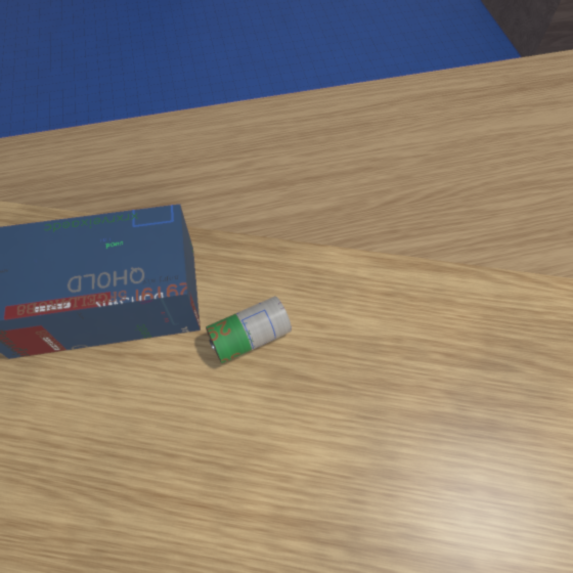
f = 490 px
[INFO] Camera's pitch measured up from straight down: 29 deg
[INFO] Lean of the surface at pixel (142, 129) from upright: 90 deg
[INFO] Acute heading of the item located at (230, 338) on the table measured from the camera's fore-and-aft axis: 63 deg
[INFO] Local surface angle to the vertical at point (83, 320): 0 deg
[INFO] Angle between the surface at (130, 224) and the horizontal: 0 deg
